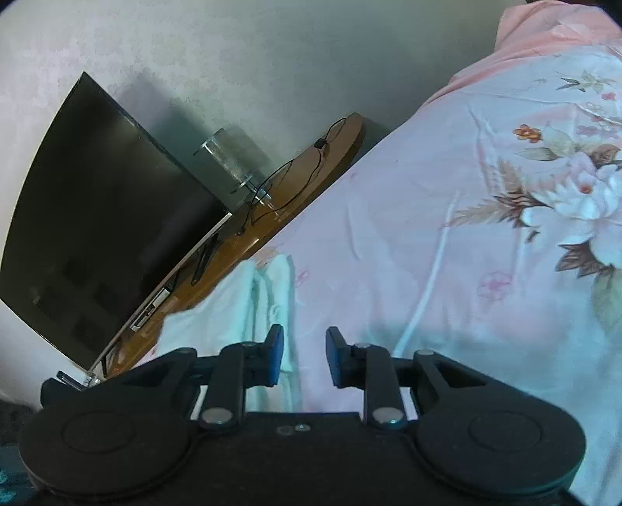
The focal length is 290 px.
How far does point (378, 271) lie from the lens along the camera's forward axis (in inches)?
9.49

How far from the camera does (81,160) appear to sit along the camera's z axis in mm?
671

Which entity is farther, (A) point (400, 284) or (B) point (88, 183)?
(B) point (88, 183)

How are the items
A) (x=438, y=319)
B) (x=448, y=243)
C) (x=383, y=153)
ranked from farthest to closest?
(x=383, y=153)
(x=448, y=243)
(x=438, y=319)

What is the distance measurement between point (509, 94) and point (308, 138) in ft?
2.71

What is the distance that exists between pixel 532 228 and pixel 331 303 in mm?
178

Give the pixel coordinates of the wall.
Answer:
(272, 58)

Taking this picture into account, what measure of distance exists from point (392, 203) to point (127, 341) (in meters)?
1.24

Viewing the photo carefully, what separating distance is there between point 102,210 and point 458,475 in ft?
3.37

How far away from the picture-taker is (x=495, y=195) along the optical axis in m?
0.19

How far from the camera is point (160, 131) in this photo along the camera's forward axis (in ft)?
2.96

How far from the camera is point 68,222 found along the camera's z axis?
0.76m

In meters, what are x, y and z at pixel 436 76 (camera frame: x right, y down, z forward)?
(0.531, -0.745, 0.897)

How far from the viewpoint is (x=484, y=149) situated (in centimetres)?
23.3

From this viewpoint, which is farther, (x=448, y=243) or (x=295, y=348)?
(x=295, y=348)

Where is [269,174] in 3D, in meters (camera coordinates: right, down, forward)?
(-0.128, -0.331, 1.043)

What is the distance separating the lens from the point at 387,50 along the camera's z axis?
2.756 feet

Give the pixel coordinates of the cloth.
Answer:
[249, 311]

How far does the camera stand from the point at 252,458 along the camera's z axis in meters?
0.04
